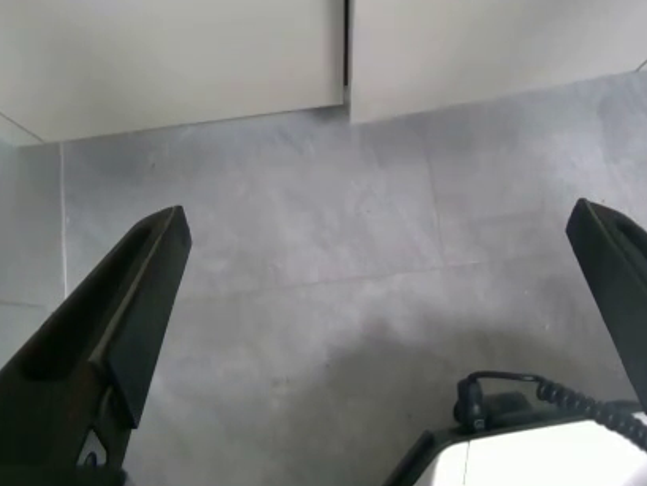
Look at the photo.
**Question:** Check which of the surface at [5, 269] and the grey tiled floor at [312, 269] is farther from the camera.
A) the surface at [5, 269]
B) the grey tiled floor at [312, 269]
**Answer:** B)

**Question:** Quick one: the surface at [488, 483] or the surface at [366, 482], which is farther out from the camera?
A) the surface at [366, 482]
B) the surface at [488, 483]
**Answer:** A)

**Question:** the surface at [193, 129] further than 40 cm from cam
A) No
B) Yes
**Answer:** B)

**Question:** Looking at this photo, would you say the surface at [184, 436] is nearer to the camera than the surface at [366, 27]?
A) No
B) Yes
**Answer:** A)

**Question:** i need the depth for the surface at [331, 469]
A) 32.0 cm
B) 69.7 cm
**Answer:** B)

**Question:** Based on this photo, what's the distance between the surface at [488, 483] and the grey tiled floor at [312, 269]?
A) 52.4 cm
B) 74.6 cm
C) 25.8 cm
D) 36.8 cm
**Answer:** D)

